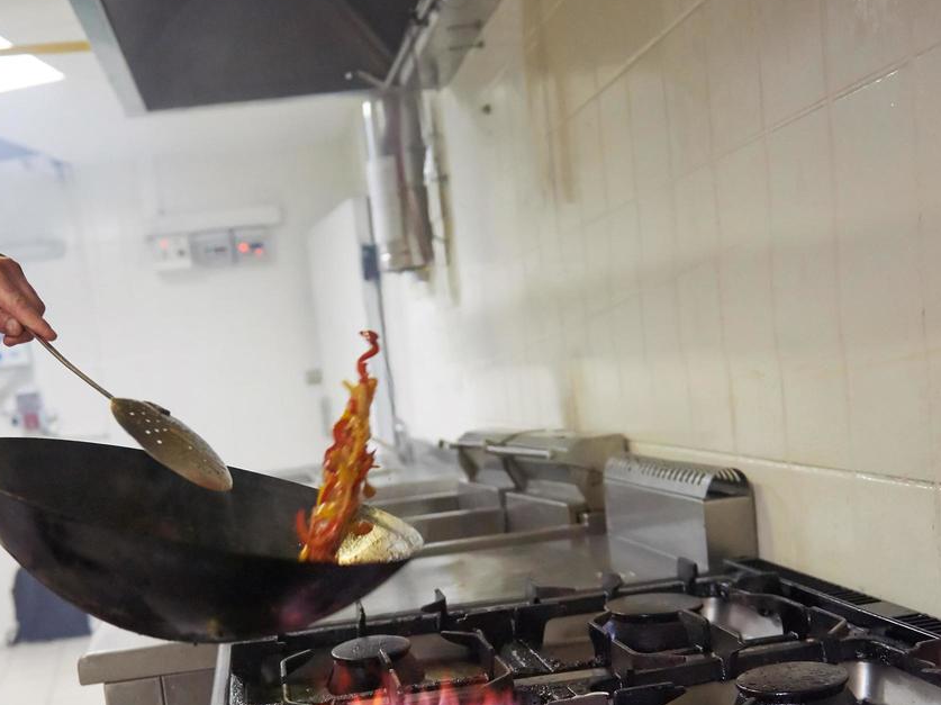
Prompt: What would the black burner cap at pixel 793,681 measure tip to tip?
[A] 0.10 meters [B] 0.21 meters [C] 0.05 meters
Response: A

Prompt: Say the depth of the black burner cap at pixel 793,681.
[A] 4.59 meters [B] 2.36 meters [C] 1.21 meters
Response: C

